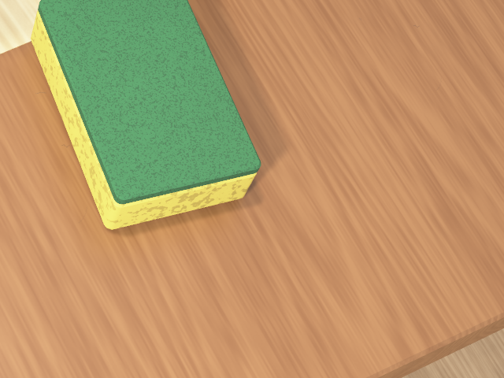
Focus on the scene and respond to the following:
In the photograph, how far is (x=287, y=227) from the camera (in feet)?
2.212

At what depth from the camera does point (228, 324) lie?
64.0cm

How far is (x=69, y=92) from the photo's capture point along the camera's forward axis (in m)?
0.650

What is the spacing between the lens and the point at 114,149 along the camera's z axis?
2.074 feet

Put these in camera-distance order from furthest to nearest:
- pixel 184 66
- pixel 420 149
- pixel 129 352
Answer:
pixel 420 149 > pixel 184 66 > pixel 129 352

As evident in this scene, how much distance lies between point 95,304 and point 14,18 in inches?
6.10

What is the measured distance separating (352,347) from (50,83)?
0.188 m

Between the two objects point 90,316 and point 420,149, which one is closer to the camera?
point 90,316

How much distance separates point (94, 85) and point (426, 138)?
0.589 feet

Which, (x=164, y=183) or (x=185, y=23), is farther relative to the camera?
(x=185, y=23)

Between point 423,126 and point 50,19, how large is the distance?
19.9 centimetres

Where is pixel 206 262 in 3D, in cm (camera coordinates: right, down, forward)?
(-2.1, 3.4, 65.3)

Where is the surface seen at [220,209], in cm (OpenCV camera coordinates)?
(-1.5, 0.9, 66.9)

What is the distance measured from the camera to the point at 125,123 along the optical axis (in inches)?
25.22

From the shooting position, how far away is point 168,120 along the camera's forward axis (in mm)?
648

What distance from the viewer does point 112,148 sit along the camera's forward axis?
0.632 m

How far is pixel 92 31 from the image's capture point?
26.02 inches
